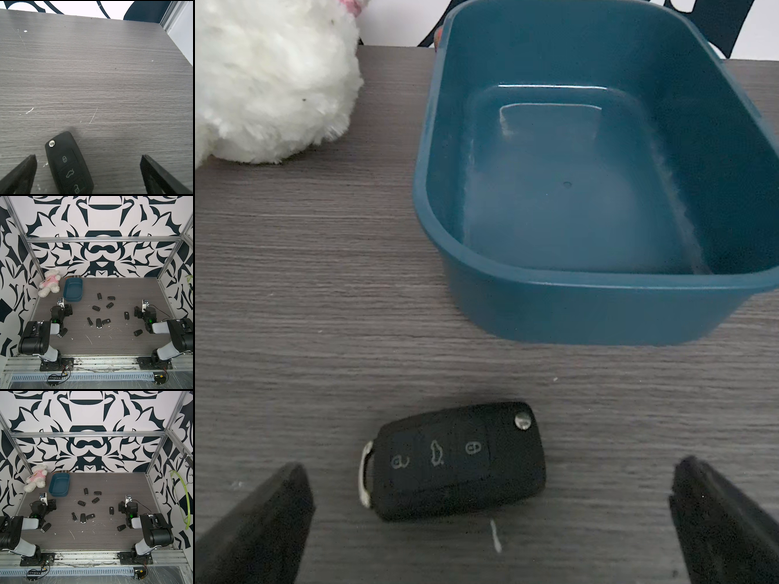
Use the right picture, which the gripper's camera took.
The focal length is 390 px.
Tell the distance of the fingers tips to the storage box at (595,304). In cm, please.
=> Approximately 7.9 centimeters
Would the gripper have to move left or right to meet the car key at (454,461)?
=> Left
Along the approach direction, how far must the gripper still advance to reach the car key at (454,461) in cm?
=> Approximately 3.5 centimeters
